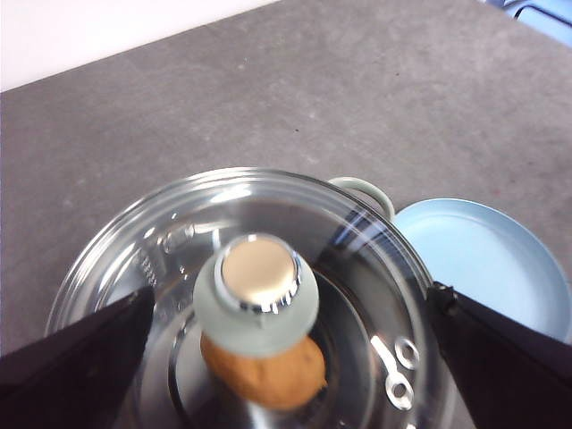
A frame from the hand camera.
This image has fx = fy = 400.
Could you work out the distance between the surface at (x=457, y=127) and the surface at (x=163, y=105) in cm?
approx. 42.8 cm
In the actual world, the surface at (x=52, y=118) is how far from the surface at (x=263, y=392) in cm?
approx. 46.8 cm
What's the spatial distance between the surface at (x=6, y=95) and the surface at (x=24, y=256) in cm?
approx. 27.8 cm
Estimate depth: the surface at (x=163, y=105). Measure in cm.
approx. 57.4 cm
